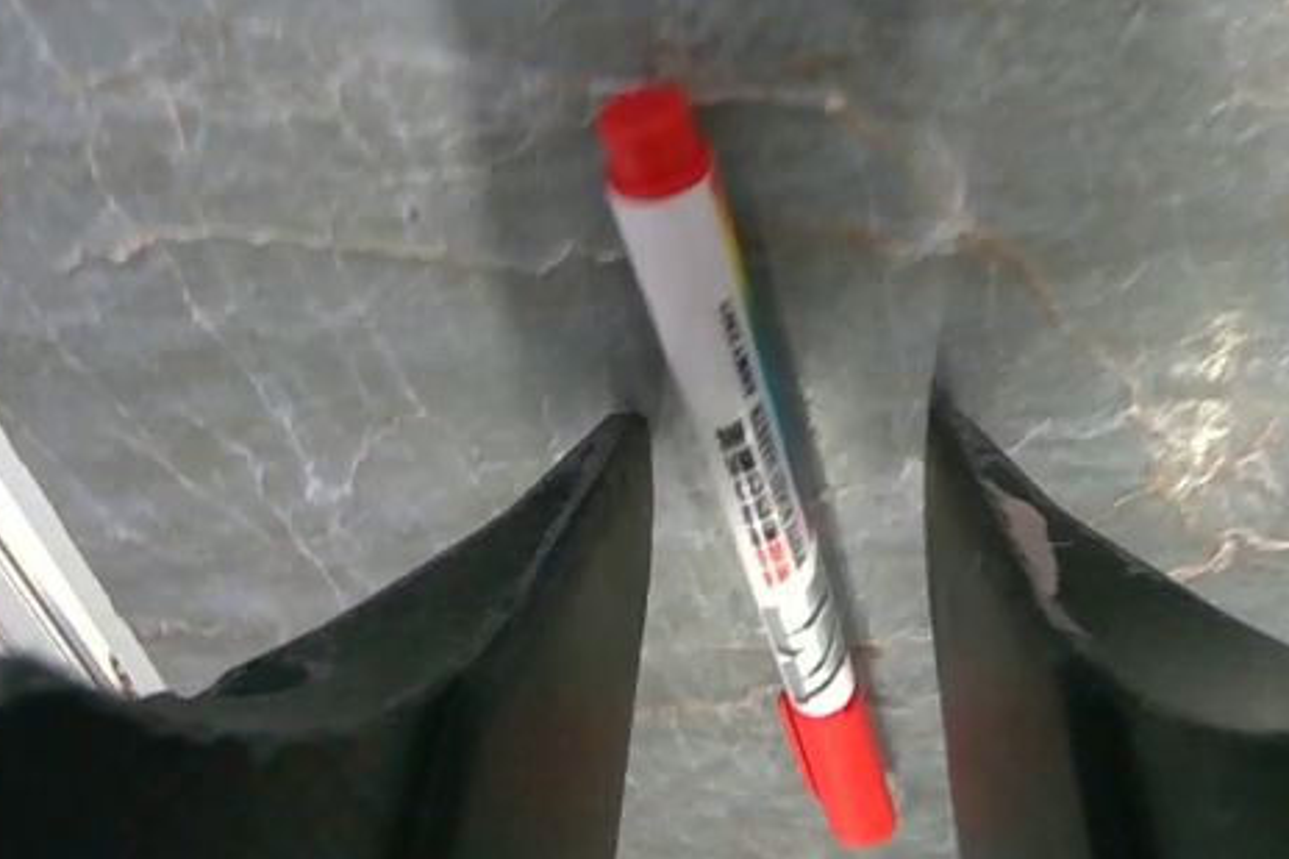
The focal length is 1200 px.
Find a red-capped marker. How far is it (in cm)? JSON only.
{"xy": [679, 234], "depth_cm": 11.9}
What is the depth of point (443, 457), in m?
0.157
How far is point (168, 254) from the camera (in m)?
0.137
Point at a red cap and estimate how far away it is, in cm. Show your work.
Location: (662, 159)
Edge pixels: (634, 91), (669, 196)
Apparent size = √((669 − 634)² + (196 − 91)²) = 111 px
Physical size ≈ 1.1 cm
Depth = focal length × physical size ÷ apparent size = 1200 × 1.1 ÷ 111 = 11.9 cm
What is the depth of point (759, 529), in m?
0.148
